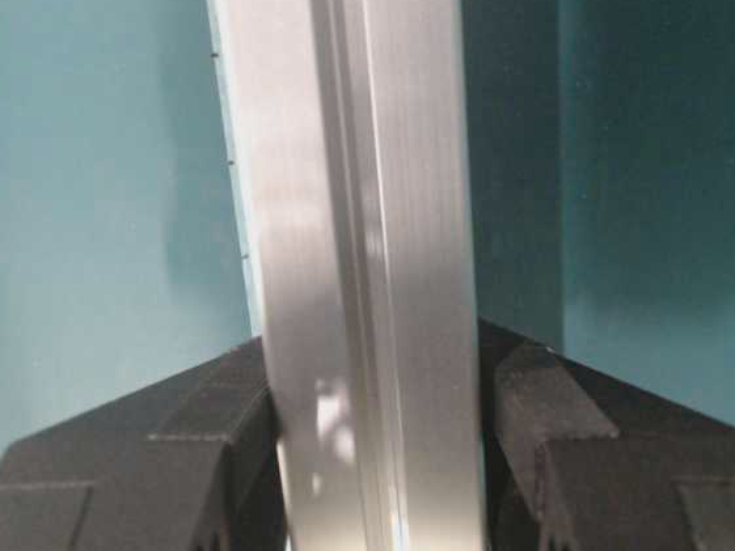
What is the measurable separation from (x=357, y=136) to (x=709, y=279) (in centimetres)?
8.9

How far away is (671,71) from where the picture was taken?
0.15 meters

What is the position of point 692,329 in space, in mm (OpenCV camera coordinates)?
(64, 11, 166)

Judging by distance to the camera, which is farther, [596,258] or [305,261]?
[596,258]

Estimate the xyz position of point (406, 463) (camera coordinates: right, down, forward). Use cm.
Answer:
(0.5, 2.5, 11.4)

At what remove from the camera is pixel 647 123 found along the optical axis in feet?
0.50

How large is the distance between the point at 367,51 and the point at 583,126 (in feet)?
0.21

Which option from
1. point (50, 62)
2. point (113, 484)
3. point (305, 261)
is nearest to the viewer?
point (113, 484)

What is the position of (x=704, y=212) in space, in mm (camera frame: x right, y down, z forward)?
(63, -12, 158)

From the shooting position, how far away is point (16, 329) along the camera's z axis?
0.17 meters

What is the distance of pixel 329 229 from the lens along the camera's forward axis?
10.6 centimetres

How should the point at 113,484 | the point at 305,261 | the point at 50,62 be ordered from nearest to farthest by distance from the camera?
the point at 113,484 → the point at 305,261 → the point at 50,62

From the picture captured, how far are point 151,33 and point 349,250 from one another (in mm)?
65

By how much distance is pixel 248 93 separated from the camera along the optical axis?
10.3 cm

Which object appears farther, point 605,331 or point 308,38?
point 605,331

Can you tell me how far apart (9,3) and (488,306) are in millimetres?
101

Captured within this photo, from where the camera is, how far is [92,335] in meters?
0.17

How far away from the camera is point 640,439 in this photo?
0.284 ft

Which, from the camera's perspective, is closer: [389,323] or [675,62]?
[389,323]

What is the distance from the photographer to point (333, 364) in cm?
11.0

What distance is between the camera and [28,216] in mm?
159

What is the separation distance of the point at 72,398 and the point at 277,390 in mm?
77
